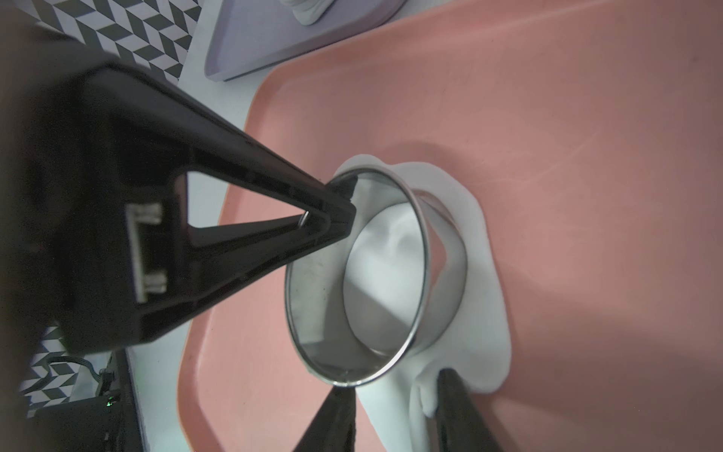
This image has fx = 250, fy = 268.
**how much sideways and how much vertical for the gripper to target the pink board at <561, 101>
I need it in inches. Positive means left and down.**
-2.4, -3.4

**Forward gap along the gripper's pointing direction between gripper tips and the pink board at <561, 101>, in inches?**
1.5

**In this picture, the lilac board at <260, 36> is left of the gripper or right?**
left

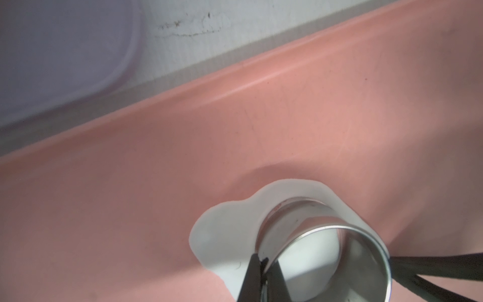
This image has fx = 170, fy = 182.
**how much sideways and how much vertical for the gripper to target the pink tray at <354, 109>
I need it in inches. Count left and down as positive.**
-2.8, -2.5

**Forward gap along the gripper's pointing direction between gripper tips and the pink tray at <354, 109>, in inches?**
2.2

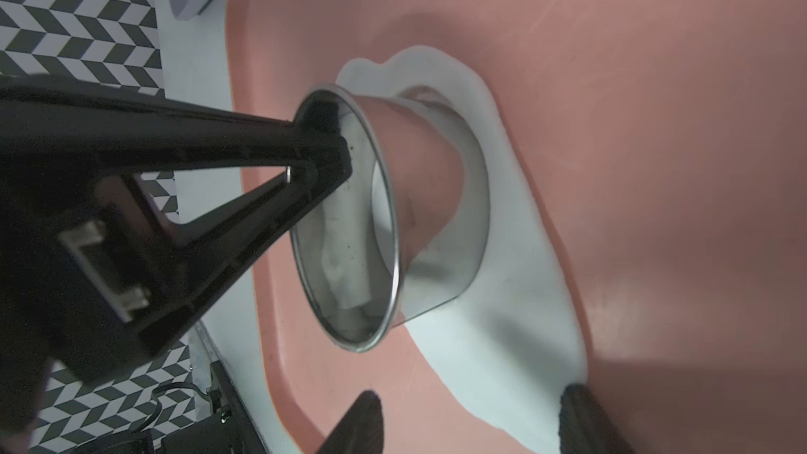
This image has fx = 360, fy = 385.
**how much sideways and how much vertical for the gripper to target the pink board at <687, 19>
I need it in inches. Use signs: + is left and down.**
-1.6, -3.4

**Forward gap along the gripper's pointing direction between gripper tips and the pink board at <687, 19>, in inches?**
0.5

